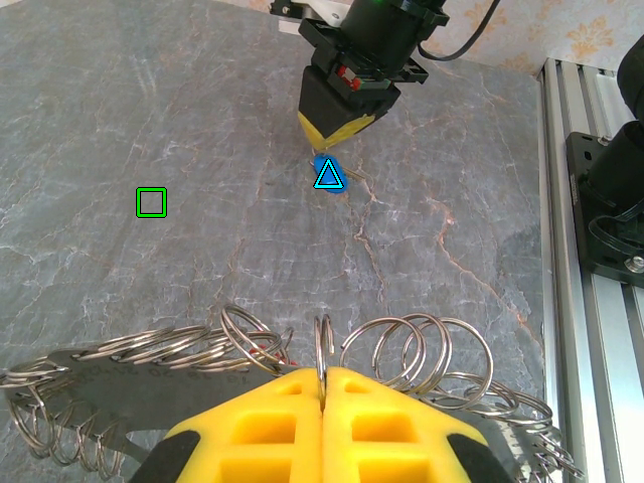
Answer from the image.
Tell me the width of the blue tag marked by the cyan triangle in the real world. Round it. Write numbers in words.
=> One inch.
